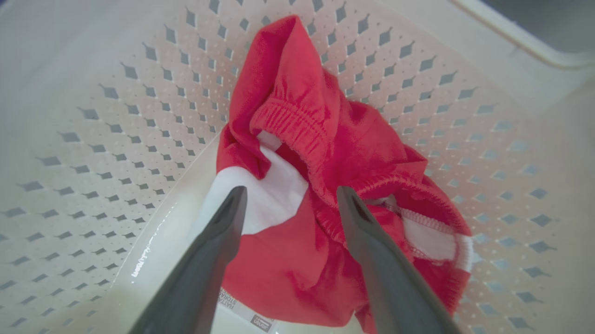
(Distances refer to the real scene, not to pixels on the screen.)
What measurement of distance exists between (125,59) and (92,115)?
30mm

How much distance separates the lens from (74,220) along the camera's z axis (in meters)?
0.124

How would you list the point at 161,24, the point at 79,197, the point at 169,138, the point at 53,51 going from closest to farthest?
the point at 53,51 → the point at 161,24 → the point at 79,197 → the point at 169,138

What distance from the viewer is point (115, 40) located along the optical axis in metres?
0.088

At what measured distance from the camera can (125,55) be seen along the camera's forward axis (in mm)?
95

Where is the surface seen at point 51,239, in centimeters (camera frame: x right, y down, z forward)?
(-13.2, 4.2, 11.6)

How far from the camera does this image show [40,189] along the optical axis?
98 mm

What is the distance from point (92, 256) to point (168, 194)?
62 mm

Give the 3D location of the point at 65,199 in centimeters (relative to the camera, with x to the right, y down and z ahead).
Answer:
(-11.8, 1.9, 11.2)

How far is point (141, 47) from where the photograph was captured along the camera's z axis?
9.7 centimetres

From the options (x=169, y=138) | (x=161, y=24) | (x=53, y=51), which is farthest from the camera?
(x=169, y=138)

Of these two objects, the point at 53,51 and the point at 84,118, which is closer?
the point at 53,51

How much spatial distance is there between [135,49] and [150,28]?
11 millimetres

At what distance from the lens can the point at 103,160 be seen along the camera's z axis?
0.119 meters

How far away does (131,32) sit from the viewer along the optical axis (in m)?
0.090

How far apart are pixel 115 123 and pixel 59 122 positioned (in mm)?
24

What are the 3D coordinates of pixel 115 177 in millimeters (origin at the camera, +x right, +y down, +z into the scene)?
(-107, 10, 133)

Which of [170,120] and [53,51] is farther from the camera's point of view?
[170,120]

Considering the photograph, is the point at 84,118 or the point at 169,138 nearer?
the point at 84,118

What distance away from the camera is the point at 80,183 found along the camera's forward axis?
11.5 centimetres

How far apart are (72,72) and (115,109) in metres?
0.027

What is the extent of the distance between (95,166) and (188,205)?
7.6cm

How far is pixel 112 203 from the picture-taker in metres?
0.144
